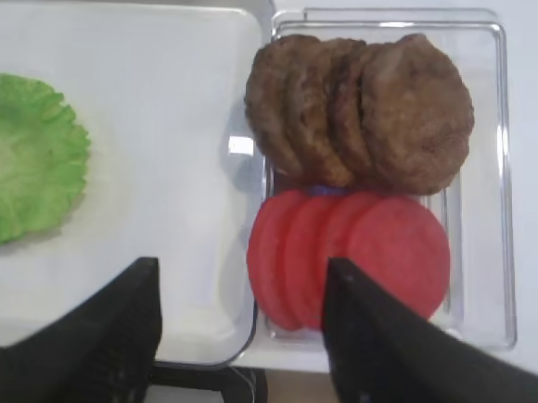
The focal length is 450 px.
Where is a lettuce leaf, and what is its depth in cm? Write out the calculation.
Position in the image: (9, 157)
Opposite edges: (17, 76), (17, 241)
Size in pixels = 241 - 76 = 165 px
Actual size: about 10.7 cm
Distance from the camera = focal length * actual size / size in pixels = 450 * 10.7 / 165 = 29.2 cm
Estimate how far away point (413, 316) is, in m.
0.087
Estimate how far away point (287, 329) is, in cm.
25.0
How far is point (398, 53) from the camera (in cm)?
24.6
